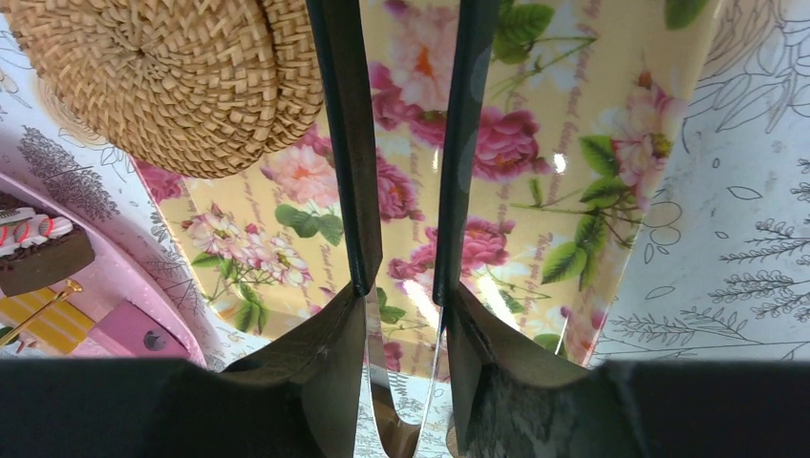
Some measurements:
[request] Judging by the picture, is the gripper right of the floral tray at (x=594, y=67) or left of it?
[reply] Left.
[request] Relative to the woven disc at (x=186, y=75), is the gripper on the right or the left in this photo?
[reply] Right.
